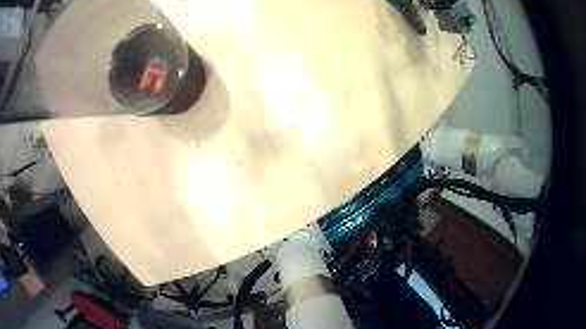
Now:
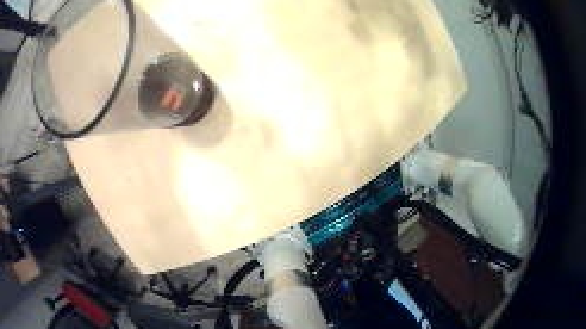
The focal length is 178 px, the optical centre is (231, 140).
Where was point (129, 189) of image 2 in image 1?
[121, 193]
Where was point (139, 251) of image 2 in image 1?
[138, 260]
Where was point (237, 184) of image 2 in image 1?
[241, 179]
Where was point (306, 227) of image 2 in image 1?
[323, 223]
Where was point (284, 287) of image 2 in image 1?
[306, 296]
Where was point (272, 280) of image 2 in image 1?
[291, 287]
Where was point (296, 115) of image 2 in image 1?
[305, 94]
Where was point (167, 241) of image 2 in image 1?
[168, 249]
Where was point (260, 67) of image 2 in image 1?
[259, 42]
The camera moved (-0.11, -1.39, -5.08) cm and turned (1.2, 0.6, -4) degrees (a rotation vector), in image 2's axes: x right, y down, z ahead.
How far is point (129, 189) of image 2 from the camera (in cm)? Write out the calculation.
Match in image 1: (121, 193)
Lens distortion: too large to triangulate
Estimated depth ≈ 36.7 cm
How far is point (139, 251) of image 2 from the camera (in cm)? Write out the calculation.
Match in image 1: (138, 260)
Lens distortion: too large to triangulate
Estimated depth ≈ 38.7 cm
